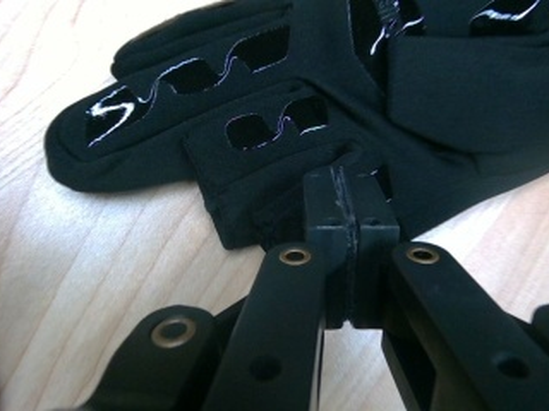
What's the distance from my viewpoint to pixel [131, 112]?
10.3 cm

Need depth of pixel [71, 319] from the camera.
11.3 cm

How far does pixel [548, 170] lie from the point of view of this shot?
12.7 cm

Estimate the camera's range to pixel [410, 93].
11.4 cm

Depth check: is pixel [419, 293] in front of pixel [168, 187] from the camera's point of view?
yes

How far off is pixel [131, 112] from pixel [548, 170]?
14.1 cm

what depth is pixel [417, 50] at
11.6 cm

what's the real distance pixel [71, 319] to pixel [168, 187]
4.7 cm

